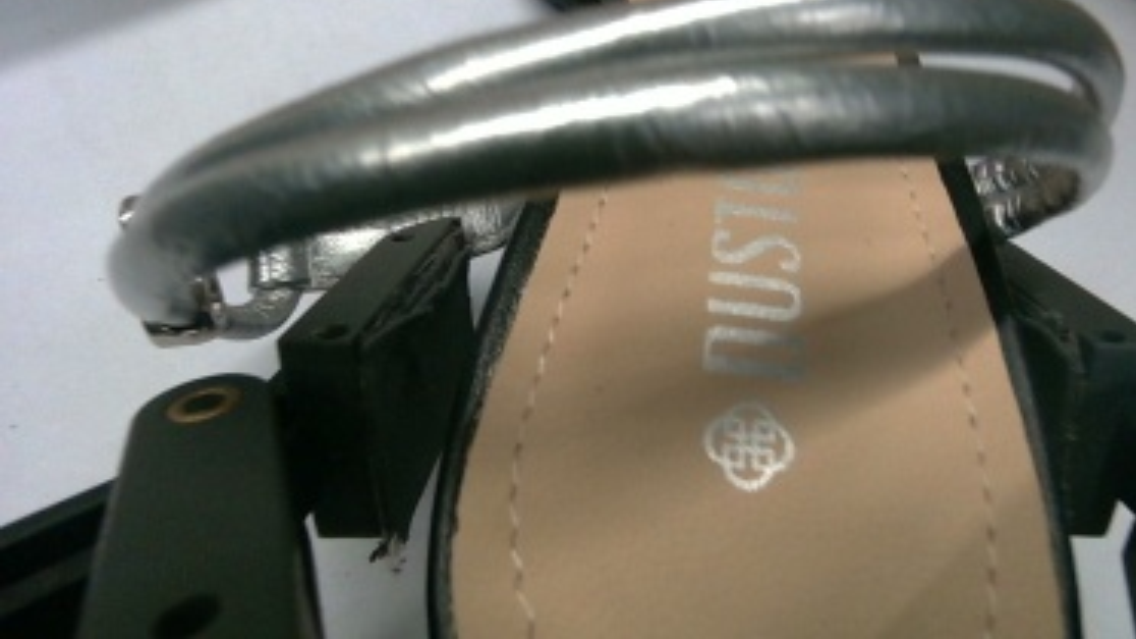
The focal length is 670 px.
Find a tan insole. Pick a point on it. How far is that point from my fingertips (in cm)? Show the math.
Where the fingertips would meet: pixel (706, 284), depth ≈ 11.2 cm
Tan insole: pixel (749, 475), depth ≈ 5.6 cm
Forward = object depth - fingertip depth = 5.6 - 11.2 = -5.6 cm
Right of the fingertips ≈ -0.1 cm
Down from the fingertips ≈ 1.5 cm
Distance = sqrt(forward^2 + right^2 + down^2) = sqrt((-5.6)^2 + (-0.1)^2 + 1.5^2) = 5.8 cm
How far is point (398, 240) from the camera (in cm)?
8.8
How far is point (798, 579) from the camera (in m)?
0.052
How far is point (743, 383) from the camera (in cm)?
6.0
